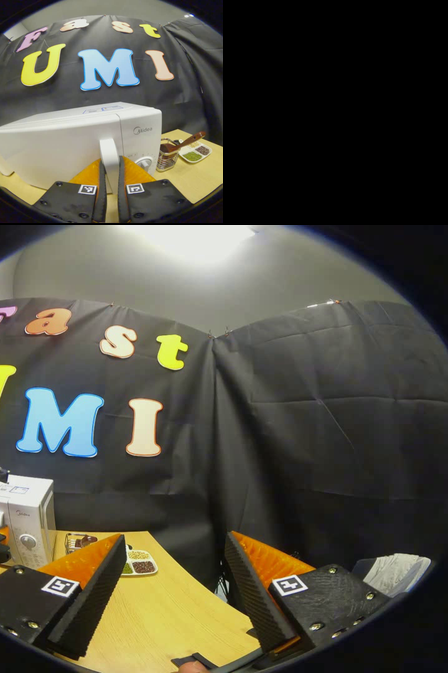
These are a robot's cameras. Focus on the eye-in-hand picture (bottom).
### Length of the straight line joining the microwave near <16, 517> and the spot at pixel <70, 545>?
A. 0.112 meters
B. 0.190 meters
B. 0.190 meters

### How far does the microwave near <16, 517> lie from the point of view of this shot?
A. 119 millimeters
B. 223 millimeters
B. 223 millimeters

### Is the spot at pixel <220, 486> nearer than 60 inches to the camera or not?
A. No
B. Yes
B. Yes

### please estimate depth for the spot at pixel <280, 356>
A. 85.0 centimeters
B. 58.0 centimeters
A. 85.0 centimeters

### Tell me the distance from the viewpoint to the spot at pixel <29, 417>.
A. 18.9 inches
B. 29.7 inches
A. 18.9 inches

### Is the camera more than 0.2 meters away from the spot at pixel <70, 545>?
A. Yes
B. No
A. Yes

